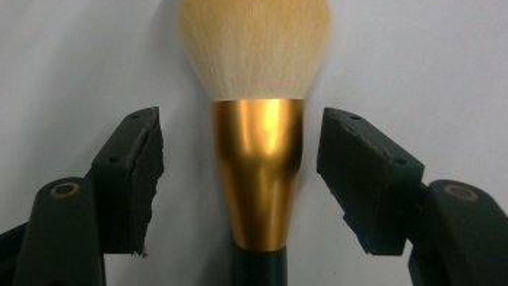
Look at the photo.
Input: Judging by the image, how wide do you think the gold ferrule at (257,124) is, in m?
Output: About 0.02 m, judging by the image.
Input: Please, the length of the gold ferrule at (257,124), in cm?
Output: 5 cm end to end.
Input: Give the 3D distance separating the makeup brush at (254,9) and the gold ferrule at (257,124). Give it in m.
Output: My estimate is 0.03 m.
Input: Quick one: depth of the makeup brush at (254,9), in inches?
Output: It's roughly 3 in from the lens.
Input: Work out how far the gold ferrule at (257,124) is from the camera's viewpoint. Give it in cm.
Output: I'd say 9 cm.
